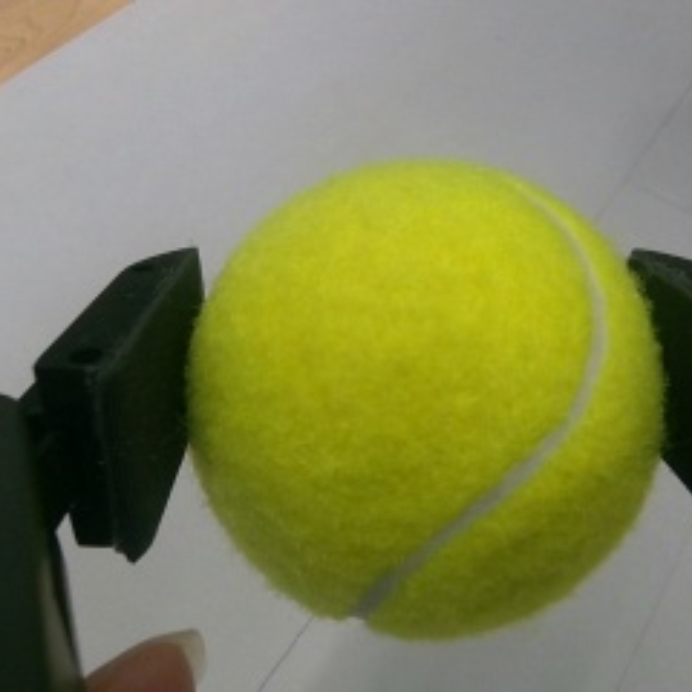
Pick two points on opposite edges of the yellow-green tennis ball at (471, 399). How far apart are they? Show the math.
Actual span ≈ 6.7 cm
Edge pixels: (191, 399), (661, 399)
Apparent span = 661 - 191 = 470 px
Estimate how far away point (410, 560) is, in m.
0.079
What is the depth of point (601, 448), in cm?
8.0
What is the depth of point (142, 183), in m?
0.300
